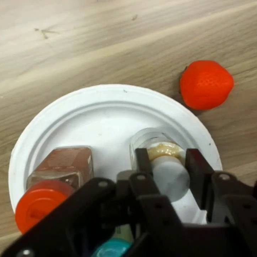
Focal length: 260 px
Prompt: Edge to edge, how wide is the toy @ 206,85, in m? Round it.
Response: Approximately 0.04 metres.

Prompt: Is the toy @ 206,85 or is the plate @ 107,120 the farther one from the camera?
Response: The plate.

